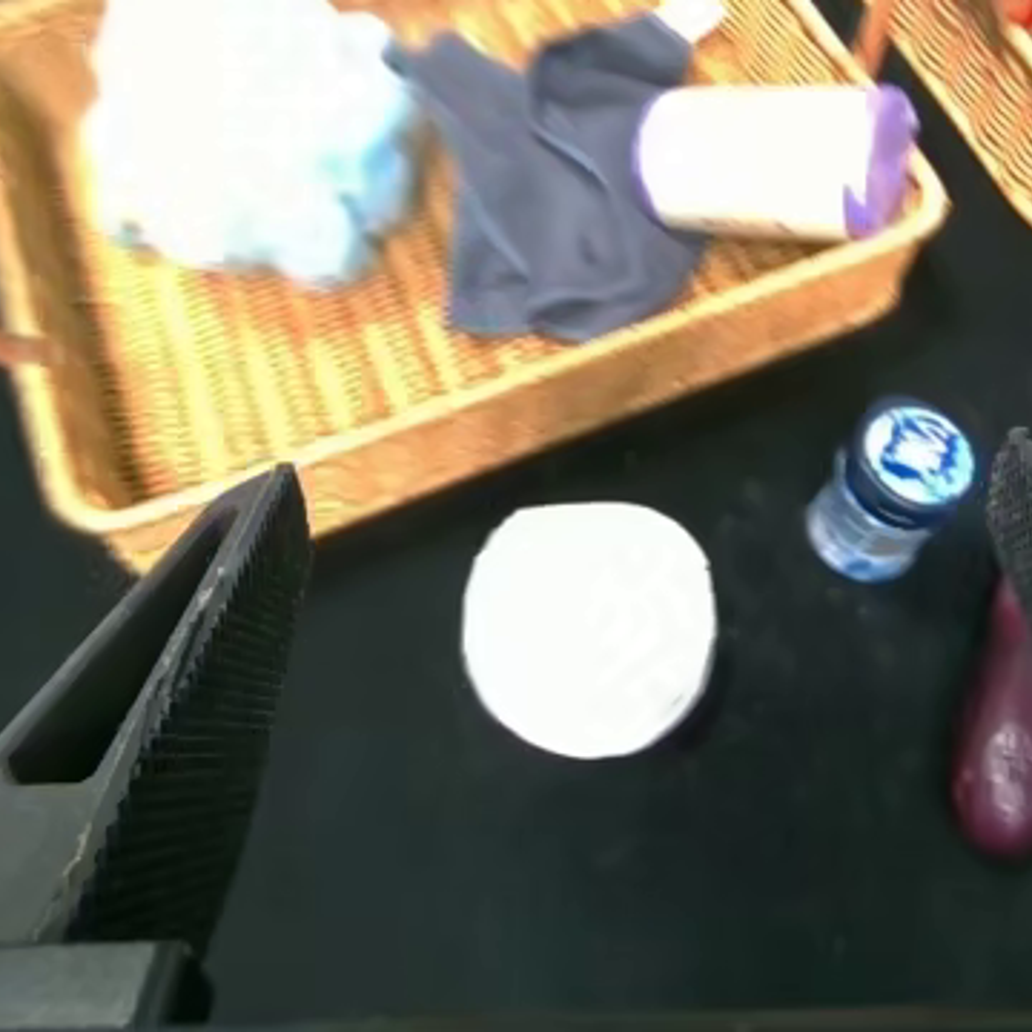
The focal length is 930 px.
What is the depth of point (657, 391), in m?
0.435
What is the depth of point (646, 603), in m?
0.381
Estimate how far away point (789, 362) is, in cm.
45.3
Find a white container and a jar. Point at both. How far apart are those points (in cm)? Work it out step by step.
White container: at (589, 629), depth ≈ 37.9 cm
Jar: at (895, 491), depth ≈ 34.0 cm
Offset across the image ≈ 12.5 cm
Depth offset = 37.9 − 34.0 = 3.9 cm
Total distance = √(offset across the image² + depth offset²) = √(12.5² + 3.9²) = 13.1 cm
